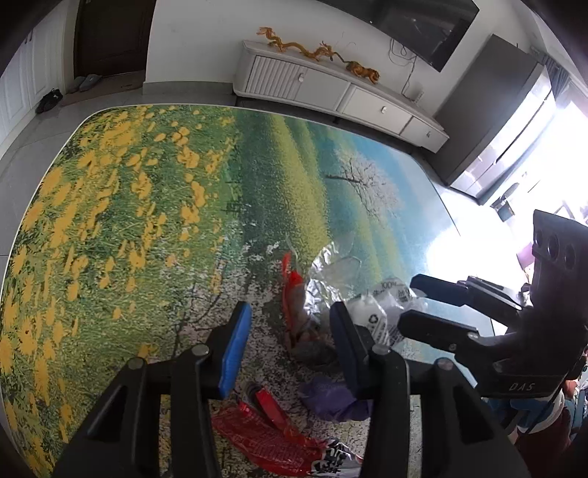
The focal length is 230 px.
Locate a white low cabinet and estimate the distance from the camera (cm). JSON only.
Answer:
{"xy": [330, 92], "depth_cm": 108.6}

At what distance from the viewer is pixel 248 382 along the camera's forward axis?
0.381 ft

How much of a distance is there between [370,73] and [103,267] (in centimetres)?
168.0

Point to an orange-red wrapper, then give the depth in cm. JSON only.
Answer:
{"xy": [294, 290], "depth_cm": 14.2}

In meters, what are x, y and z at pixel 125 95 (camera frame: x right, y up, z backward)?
(-1.092, 1.005, -0.925)

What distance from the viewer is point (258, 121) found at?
10.15 inches

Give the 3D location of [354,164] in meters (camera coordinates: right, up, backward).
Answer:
(0.084, 0.111, -0.277)

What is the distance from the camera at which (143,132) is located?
18.9 centimetres

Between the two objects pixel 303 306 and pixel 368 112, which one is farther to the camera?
pixel 368 112

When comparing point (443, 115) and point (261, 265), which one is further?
point (443, 115)

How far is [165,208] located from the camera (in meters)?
0.156

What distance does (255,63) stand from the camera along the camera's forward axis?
844 millimetres

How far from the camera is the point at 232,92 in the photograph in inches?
45.71

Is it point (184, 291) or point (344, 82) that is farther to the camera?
point (344, 82)

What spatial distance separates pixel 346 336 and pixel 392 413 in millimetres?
41

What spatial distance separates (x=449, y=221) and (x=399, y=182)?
0.384 ft

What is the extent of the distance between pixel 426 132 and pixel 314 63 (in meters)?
1.139

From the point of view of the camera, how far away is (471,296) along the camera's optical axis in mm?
137

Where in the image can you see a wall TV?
[434, 26]

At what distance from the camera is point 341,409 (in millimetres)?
104

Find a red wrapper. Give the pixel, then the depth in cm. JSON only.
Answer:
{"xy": [265, 437], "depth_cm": 8.8}

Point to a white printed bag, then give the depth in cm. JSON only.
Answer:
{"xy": [374, 316], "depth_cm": 10.5}
